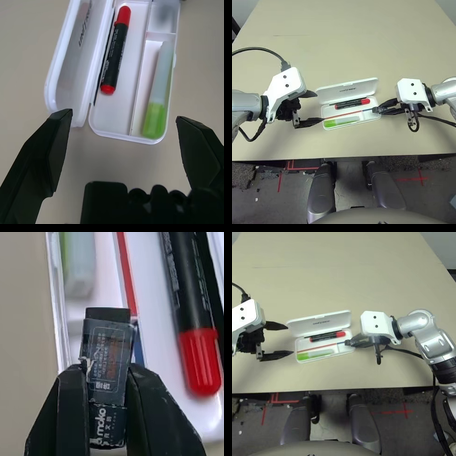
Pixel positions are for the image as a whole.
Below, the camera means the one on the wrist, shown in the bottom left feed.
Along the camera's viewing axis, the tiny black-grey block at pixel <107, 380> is 113 mm out.
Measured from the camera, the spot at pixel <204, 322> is 183 mm away.
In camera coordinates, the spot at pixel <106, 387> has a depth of 112 mm.
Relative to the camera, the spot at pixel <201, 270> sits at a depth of 194 mm.
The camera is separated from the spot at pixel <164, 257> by 203 mm.
